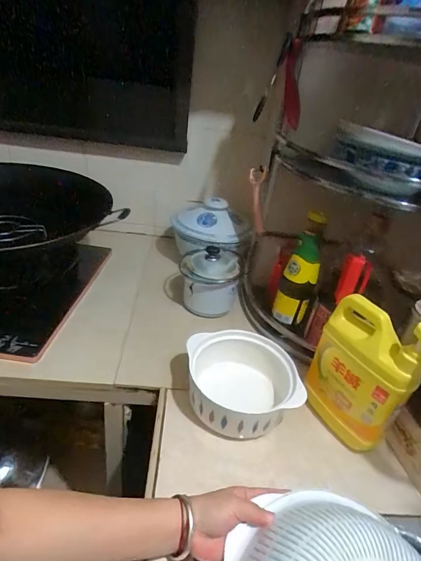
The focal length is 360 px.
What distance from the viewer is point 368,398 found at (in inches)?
19.99

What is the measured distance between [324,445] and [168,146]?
0.757 m

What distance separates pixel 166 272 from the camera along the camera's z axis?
92.2 centimetres

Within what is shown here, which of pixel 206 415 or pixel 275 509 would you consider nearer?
pixel 275 509

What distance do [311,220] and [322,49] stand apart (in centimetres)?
26.9

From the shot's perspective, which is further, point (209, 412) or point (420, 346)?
point (209, 412)

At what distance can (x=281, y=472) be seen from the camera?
525 mm

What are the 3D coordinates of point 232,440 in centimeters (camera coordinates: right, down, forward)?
(3.4, 24.9, 55.7)

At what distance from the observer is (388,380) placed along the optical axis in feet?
1.564

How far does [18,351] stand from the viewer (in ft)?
2.135

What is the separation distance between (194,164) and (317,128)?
0.367 m

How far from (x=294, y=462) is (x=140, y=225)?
32.82 inches

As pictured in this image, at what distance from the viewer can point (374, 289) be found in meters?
0.638

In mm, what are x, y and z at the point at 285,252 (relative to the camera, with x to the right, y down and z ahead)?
(160, -60, 768)

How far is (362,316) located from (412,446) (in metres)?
0.216

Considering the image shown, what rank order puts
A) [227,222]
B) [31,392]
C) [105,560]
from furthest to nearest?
[227,222] > [31,392] > [105,560]

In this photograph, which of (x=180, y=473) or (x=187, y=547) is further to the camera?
(x=180, y=473)

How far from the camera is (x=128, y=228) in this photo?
1.152m

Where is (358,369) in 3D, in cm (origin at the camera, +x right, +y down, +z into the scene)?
(21.1, 12.7, 51.1)

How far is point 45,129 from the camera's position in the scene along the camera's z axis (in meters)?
0.990

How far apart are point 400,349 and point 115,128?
0.781 m

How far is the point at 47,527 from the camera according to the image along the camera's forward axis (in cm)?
34.4

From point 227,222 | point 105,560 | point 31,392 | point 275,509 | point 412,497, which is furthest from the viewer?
point 227,222
